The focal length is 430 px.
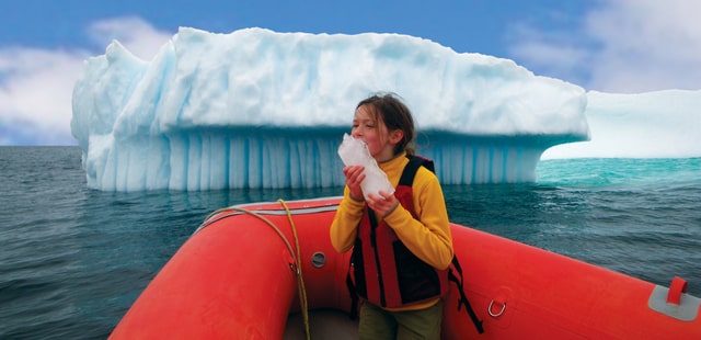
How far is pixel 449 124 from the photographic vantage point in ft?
30.6

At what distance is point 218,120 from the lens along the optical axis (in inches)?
335

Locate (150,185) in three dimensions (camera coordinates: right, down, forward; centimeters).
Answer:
(-451, 36, 962)

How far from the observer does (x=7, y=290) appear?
353 centimetres

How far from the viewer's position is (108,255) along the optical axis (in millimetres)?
4477

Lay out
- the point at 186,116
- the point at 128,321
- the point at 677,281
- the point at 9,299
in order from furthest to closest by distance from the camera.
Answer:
the point at 186,116
the point at 9,299
the point at 677,281
the point at 128,321

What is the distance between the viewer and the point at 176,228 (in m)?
5.60

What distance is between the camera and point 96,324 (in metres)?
2.78

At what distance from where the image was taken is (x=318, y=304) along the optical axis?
217 cm

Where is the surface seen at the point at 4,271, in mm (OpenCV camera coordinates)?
(-3279, 961, 4043)

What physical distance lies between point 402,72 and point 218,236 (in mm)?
8775

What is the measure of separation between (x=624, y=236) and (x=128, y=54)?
11115 mm

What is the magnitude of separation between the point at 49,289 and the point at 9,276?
69 cm

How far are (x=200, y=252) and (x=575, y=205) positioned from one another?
7.38 meters

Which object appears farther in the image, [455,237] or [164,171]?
[164,171]

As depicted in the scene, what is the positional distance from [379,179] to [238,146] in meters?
8.75

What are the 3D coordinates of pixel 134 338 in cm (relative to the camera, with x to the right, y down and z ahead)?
(-56, 43, 110)

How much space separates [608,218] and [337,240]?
19.7 feet

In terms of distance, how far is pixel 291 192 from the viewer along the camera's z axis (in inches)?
361

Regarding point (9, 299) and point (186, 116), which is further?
point (186, 116)

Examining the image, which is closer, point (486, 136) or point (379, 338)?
point (379, 338)

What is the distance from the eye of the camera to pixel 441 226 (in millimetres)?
1354

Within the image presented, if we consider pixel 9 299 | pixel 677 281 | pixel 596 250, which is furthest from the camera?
pixel 596 250
